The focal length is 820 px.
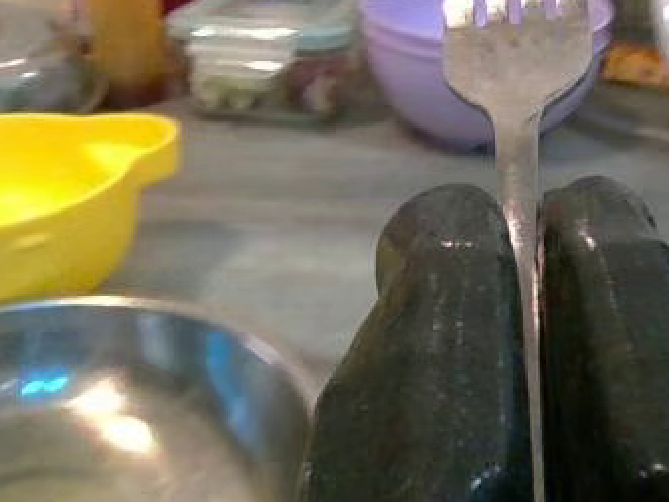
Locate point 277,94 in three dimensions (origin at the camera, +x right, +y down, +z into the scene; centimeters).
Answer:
(-3.3, -9.3, 48.2)

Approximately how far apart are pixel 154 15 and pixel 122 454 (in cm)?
32.8

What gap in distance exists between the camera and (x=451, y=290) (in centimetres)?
7.2

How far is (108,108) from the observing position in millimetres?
516

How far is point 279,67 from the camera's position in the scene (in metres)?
0.471

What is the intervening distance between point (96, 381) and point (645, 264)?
0.216 m

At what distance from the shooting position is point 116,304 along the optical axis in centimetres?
26.9

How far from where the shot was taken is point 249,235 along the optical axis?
374 millimetres

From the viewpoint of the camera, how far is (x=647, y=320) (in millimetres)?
66

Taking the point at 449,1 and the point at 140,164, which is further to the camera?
the point at 140,164

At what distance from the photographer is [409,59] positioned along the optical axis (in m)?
0.421

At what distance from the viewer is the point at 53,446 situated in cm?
24.9

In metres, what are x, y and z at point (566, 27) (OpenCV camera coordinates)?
(0.035, -0.034, 0.119)

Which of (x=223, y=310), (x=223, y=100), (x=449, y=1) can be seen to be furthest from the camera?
(x=223, y=100)

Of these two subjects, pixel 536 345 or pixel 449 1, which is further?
pixel 449 1

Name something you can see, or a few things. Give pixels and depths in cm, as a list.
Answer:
- silver fork (514,29): 12.1 cm

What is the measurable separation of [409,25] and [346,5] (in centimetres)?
5.9

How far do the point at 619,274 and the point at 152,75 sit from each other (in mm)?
477
